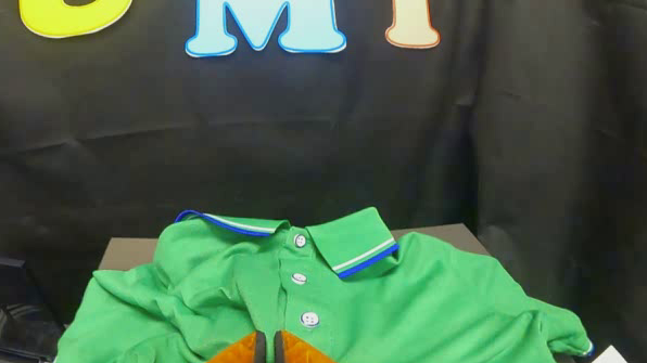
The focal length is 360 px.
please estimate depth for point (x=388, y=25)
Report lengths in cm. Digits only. 78.4
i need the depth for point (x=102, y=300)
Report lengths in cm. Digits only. 21.9
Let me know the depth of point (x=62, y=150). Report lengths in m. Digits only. 0.635
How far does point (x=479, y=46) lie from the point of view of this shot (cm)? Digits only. 86.2
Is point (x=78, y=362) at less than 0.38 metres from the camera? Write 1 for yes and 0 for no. 1
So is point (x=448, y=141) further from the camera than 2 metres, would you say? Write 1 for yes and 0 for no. 0
